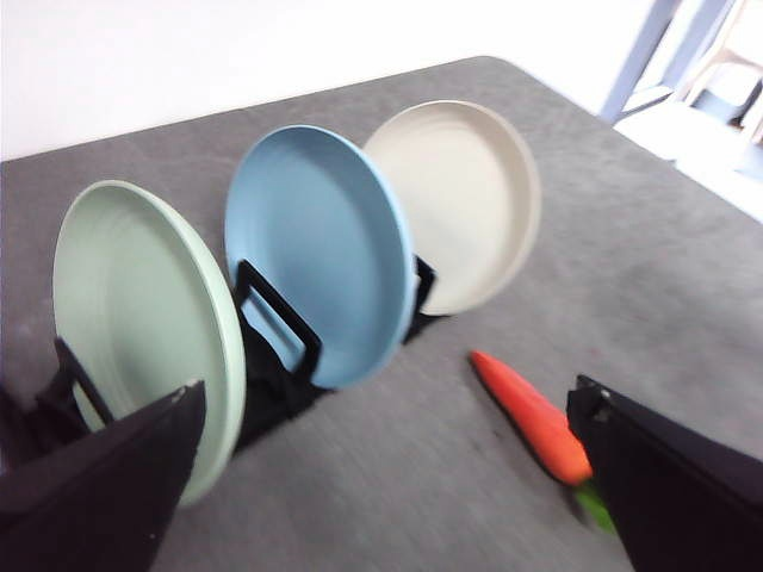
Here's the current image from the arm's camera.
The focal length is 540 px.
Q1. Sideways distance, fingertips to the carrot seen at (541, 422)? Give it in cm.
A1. right 12.7 centimeters

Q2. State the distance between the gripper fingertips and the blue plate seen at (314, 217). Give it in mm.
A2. 320 millimeters

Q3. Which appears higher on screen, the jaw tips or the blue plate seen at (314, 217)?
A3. the blue plate seen at (314, 217)

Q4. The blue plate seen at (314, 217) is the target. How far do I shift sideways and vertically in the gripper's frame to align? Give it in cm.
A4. left 6.1 centimeters / down 2.8 centimeters

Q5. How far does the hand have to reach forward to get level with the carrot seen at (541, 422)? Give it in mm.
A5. 271 millimeters

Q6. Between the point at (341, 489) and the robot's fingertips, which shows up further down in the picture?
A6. the point at (341, 489)

